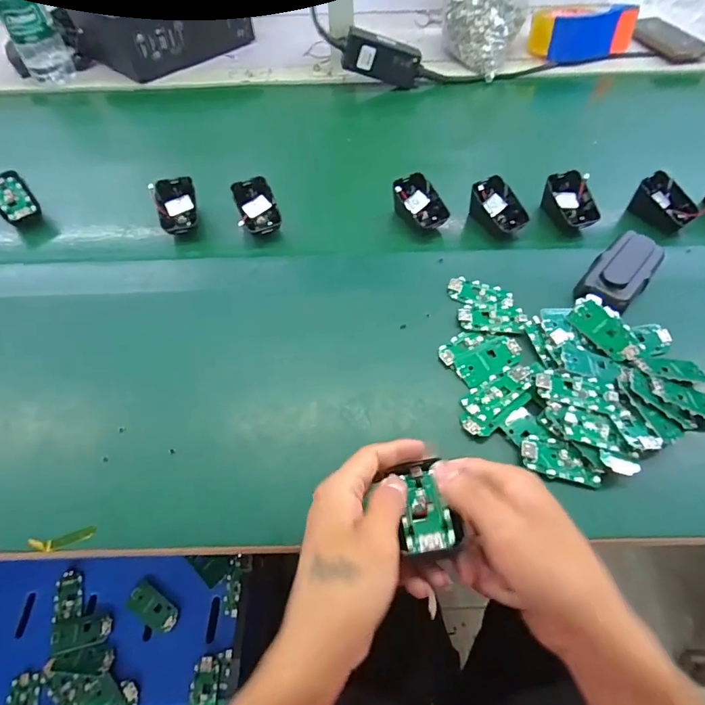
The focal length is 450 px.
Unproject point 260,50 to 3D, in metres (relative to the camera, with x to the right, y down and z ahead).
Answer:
(-0.162, -0.529, 0.786)

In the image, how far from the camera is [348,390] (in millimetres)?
403

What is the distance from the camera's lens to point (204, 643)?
19.29 inches

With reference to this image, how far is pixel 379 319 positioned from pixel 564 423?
19.2 cm

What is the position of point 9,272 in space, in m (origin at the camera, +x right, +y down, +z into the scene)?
(-0.384, -0.090, 0.502)

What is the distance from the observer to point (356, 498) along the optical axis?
0.27 m

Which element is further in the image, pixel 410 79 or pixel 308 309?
pixel 410 79

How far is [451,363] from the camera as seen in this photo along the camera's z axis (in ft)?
1.35

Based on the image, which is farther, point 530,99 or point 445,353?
point 530,99

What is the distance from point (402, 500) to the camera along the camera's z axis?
0.922ft

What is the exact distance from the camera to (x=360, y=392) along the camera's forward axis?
0.40 m

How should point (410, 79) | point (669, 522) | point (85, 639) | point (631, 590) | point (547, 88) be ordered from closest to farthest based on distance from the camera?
point (669, 522) → point (85, 639) → point (410, 79) → point (547, 88) → point (631, 590)

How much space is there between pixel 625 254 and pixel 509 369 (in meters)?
0.18

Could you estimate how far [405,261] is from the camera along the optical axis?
0.49 meters

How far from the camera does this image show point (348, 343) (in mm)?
438

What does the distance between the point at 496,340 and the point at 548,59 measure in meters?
0.60

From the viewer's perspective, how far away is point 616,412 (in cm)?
36.6

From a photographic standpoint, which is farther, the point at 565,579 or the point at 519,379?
the point at 519,379

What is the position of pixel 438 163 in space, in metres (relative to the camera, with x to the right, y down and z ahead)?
(0.148, -0.325, 0.771)

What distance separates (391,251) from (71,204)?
0.43m

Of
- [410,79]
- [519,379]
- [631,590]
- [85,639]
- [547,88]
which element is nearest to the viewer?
[519,379]

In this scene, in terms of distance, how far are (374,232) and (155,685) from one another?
0.55 meters

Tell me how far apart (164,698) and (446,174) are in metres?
0.82
